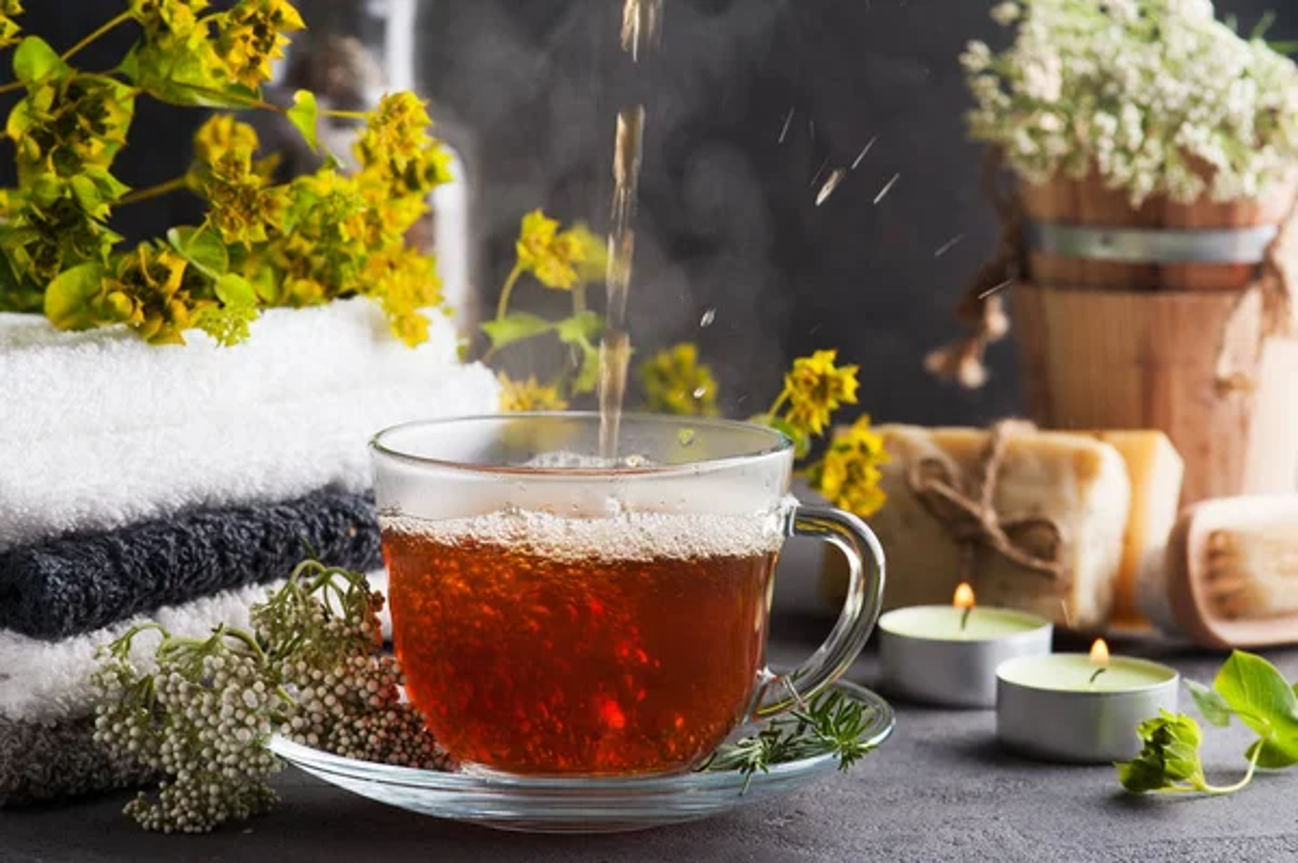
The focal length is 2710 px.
Measured along its longest side, the glass saucer is about 0.118 m.
The span of the glass tea cup located at x=598, y=587 from edge to edge is 0.101 m.
From the lens, the lit tealight candle located at x=1080, y=704 is about 0.628 m away.
The picture puts the glass tea cup located at x=598, y=587 at a depth of 0.549 m.
Lengthwise, the lit tealight candle located at x=1080, y=704 comes in at around 0.042 m.
